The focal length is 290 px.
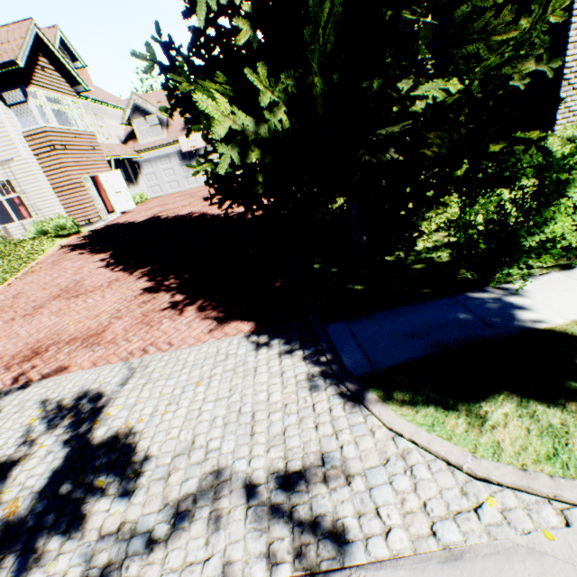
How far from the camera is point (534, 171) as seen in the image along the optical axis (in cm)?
365

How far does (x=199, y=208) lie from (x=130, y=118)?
13796 mm

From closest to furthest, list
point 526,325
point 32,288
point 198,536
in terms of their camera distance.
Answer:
1. point 198,536
2. point 526,325
3. point 32,288

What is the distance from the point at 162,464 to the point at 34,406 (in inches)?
120

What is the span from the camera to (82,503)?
2.90m

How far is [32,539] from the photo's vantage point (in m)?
2.70

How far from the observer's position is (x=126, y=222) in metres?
14.8

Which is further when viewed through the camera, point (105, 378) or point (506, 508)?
point (105, 378)

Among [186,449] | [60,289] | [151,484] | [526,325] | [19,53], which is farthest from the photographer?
[19,53]

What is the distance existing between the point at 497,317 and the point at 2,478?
645 cm

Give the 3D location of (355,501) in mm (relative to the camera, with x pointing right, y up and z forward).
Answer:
(557, -1767, 2391)

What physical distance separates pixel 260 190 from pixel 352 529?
3767mm

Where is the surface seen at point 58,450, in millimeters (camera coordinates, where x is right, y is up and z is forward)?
(-2852, -2004, 3572)

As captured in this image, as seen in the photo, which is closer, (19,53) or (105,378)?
(105,378)

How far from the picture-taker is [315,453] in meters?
2.82

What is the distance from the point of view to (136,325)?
612cm

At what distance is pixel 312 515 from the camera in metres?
2.37

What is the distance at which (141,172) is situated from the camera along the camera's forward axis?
2283 cm

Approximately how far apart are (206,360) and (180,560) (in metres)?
2.59

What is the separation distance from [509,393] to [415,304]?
190 cm

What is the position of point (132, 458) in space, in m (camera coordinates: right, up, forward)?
(-1.75, -1.91, 3.23)

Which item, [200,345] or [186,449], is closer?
[186,449]

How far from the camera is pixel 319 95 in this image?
306cm
